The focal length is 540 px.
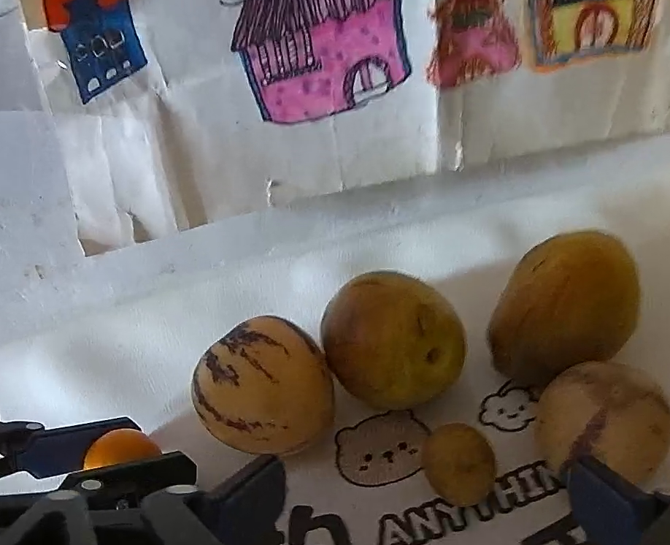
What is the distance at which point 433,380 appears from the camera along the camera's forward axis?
0.189 meters

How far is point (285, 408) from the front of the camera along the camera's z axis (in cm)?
18.6

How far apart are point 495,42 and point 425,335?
0.155 metres

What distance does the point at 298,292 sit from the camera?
0.280 meters

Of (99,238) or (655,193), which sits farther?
(655,193)

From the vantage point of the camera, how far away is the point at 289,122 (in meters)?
0.256

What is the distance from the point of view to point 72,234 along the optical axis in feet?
0.915

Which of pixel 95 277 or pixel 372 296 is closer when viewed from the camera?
pixel 372 296

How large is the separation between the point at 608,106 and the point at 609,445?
208mm

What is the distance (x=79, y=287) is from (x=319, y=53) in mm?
186

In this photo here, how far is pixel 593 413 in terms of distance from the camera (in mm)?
155

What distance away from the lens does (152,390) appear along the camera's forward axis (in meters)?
0.251

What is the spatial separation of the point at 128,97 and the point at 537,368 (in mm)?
217

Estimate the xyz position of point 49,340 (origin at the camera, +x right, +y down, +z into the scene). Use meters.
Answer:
(-0.171, 0.035, 0.291)

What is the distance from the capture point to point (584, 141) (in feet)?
0.946

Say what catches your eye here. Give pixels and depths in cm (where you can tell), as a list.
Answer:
- small brown fruit (459, 462): 17.1 cm
- orange (120, 448)

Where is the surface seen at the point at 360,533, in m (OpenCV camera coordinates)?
(0.007, 0.093, 0.181)

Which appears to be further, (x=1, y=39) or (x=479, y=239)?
(x=479, y=239)
